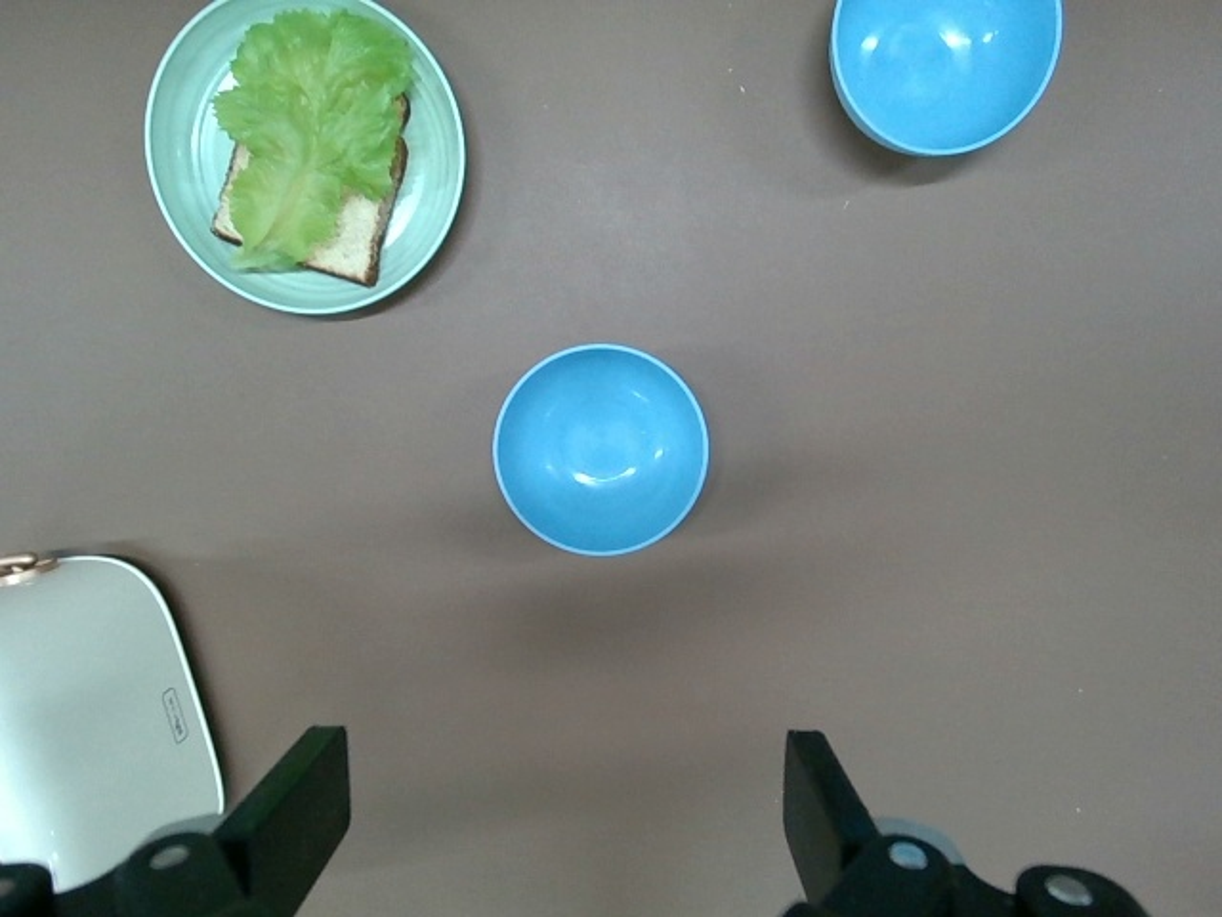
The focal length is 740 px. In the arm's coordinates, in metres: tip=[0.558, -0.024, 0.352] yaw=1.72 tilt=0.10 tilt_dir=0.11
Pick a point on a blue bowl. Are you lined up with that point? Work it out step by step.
Blue bowl: at (600, 440)
Where the gripper would land: (603, 463)
Error right in the image ~ -0.002 m
Error up in the image ~ 0.016 m
Image right, in the arm's axes = (cos(yaw), sin(yaw)) = (cos(1.72), sin(1.72)) = (-0.149, 0.989)
Image up, in the arm's axes = (-sin(yaw), cos(yaw)) = (-0.989, -0.149)
Move = error right * image right + error up * image up = -0.002 * (-0.149, 0.989) + 0.016 * (-0.989, -0.149) = (-0.016, -0.004) m
Goal = tip + move = (0.558, -0.024) + (-0.016, -0.004) = (0.542, -0.028) m
Distance to move = sqrt((-0.016)**2 + (-0.004)**2) = 0.016 m
Lined up (within 0.02 m)? 0.016 < 0.02, so yes
